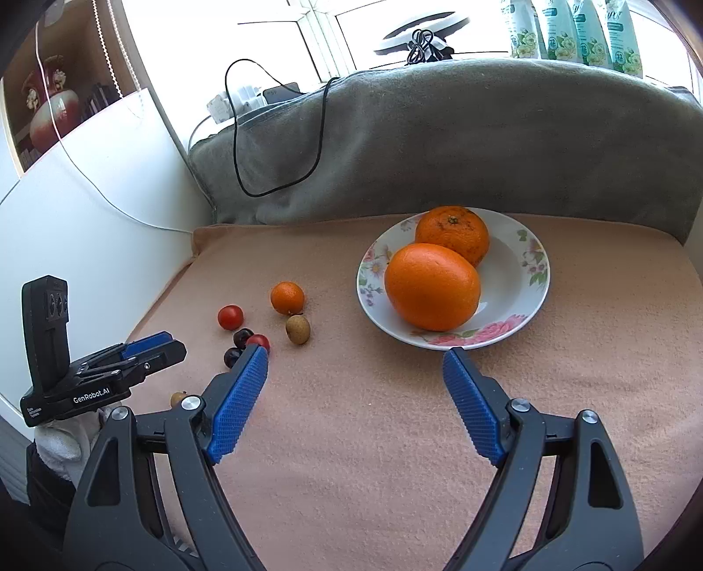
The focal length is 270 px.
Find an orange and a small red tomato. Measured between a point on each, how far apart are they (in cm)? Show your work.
Orange: pixel (433, 286), depth ≈ 18.0 cm
Small red tomato: pixel (230, 318), depth ≈ 30.2 cm
Difference in the image plane ≈ 20.7 cm
Depth difference = 30.2 - 18.0 = 12.2 cm
Total distance = √(difference in the image plane² + depth difference²) = √(20.7² + 12.2²) = 24.0 cm
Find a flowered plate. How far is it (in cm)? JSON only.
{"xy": [513, 270], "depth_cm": 21.8}
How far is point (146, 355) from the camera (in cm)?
16.0
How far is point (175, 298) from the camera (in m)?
0.417
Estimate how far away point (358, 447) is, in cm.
16.8
